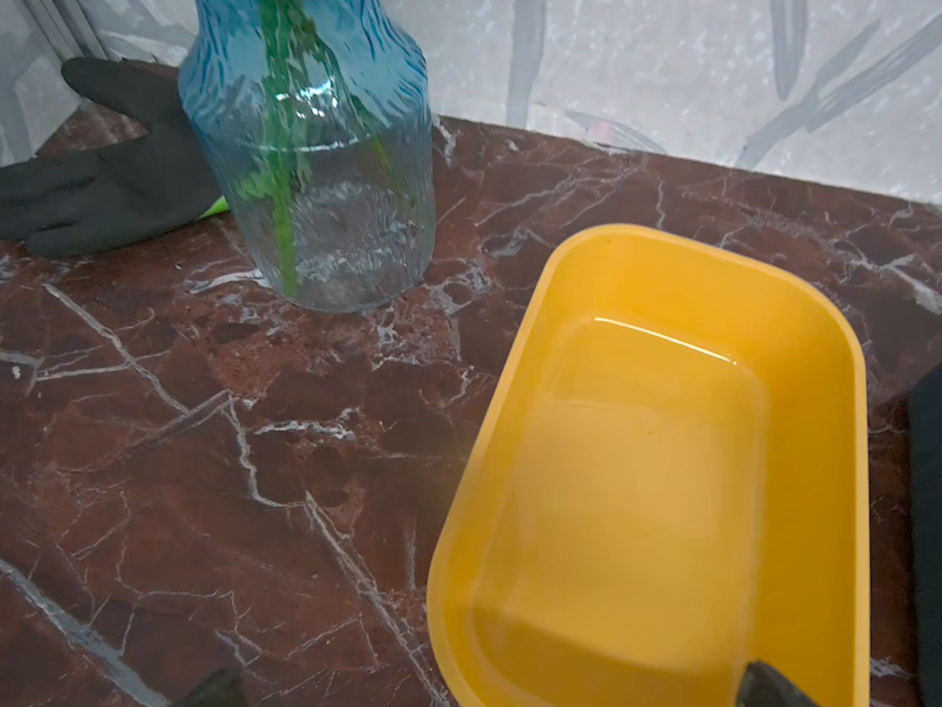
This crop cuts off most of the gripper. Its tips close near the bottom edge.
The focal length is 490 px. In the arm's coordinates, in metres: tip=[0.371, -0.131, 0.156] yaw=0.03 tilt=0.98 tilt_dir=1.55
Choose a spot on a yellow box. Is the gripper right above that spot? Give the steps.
Yellow box: at (855, 508)
Going straight down, the gripper lands at: (471, 698)
Error right in the picture ≈ 0.162 m
Error up in the picture ≈ 0.066 m
Picture right, in the arm's axes = (cos(yaw), sin(yaw)) = (cos(0.03), sin(0.03)) = (1.000, 0.030)
Picture up, in the arm's axes = (-sin(yaw), cos(yaw)) = (-0.030, 1.000)
Move = error right × picture right + error up × picture up = 0.162 × (1.000, 0.030) + 0.066 × (-0.030, 1.000) = (0.160, 0.071) m
New position = tip + move = (0.371, -0.131) + (0.160, 0.071) = (0.531, -0.060) m
Length of the move = √(0.160² + 0.071²) = 0.175 m
Lined up (within 0.02 m)? 0.175 ≥ 0.02, so no
